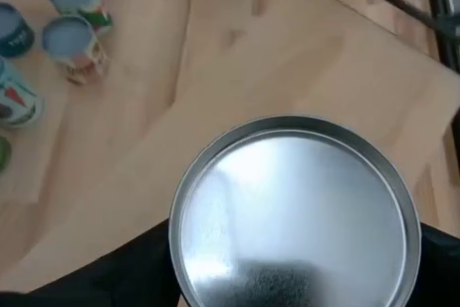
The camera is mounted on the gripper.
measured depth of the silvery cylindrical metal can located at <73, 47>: 38.7 centimeters
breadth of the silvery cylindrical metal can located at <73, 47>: 5.6 centimeters
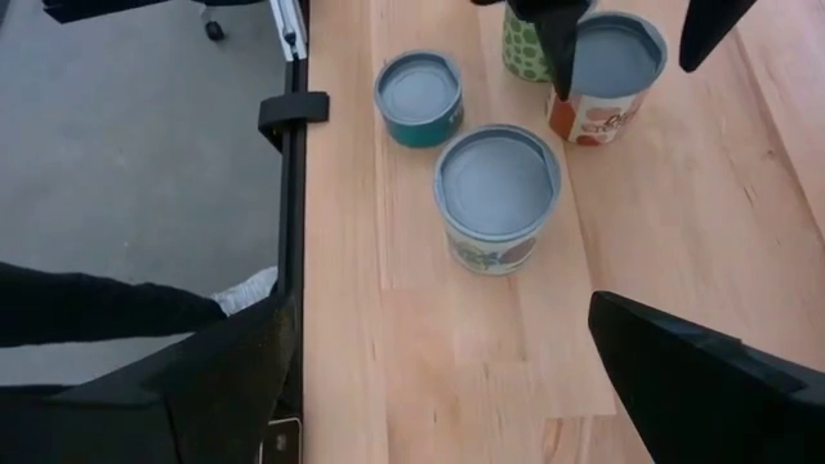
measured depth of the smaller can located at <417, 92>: 30.4 centimeters
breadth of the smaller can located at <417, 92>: 6.2 centimeters
